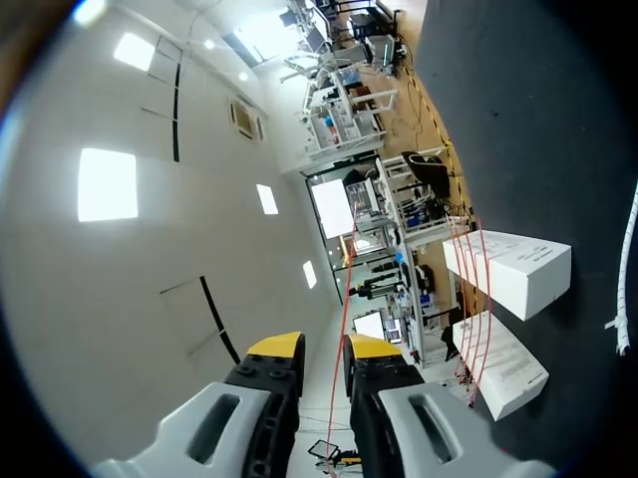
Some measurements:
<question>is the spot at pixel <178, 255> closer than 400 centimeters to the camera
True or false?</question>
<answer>true</answer>
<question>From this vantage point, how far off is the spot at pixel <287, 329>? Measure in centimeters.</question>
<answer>Close to 322.5 centimeters.</answer>
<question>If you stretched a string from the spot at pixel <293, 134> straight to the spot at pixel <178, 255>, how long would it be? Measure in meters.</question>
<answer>approx 3.965 meters</answer>
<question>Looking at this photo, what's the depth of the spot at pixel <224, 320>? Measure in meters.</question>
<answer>About 1.953 meters from the camera.</answer>
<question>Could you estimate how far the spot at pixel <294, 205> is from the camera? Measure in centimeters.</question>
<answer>Around 520.2 centimeters.</answer>
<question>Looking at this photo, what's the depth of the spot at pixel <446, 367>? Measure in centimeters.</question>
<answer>It's about 234.5 centimeters away.</answer>
